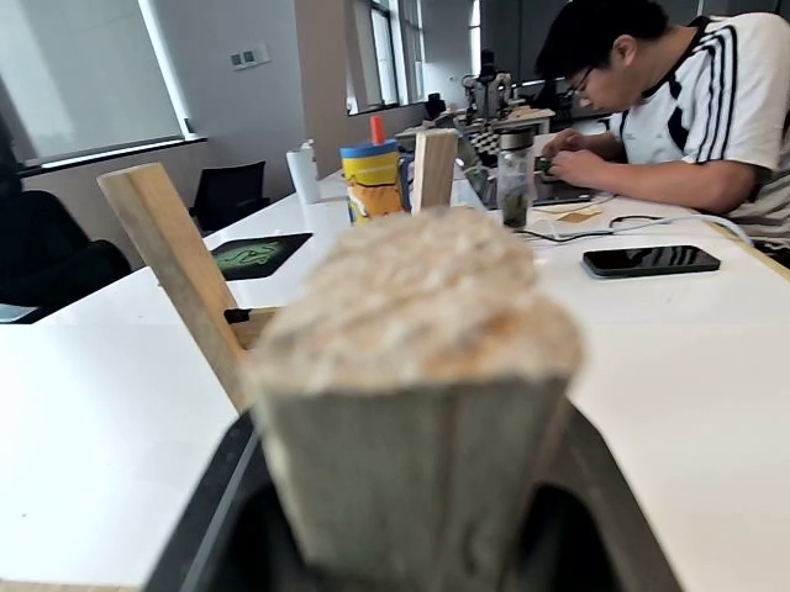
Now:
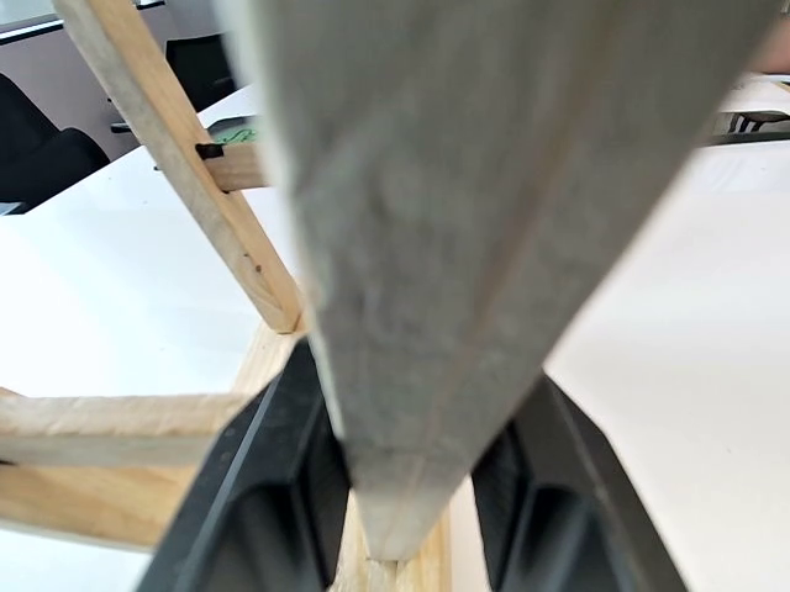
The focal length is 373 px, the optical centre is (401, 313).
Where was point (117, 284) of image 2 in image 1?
[93, 396]
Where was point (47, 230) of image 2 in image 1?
[49, 340]
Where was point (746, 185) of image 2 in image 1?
[648, 320]
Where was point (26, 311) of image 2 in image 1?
[8, 419]
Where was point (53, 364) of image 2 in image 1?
[16, 473]
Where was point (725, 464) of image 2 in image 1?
out of view
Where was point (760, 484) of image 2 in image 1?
out of view
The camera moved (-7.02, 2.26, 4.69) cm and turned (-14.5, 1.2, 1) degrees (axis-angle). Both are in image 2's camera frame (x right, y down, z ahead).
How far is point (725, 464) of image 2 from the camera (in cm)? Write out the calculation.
Same point in image 1: out of view, so can't triangulate
Estimated depth ≈ 18.4 cm
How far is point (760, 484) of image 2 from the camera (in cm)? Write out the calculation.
Same point in image 1: out of view, so can't triangulate
Estimated depth ≈ 17.6 cm
